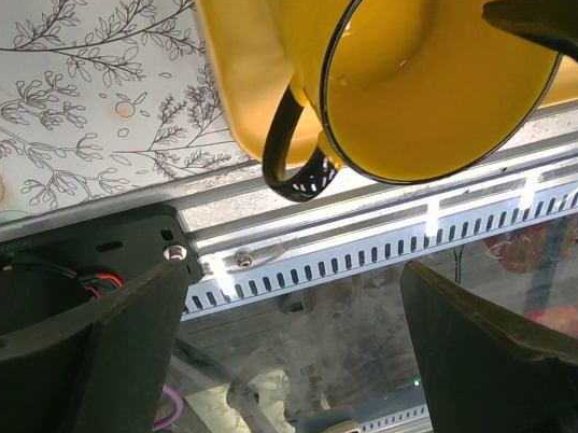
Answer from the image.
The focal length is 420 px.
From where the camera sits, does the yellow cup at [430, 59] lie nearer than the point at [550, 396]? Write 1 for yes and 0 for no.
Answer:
0
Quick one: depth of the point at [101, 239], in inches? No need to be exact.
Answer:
The camera sees the point at [101, 239] at a depth of 10 inches.
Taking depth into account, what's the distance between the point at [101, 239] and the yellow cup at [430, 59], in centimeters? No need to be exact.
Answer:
The actual distance between the point at [101, 239] and the yellow cup at [430, 59] is close to 21 centimeters.
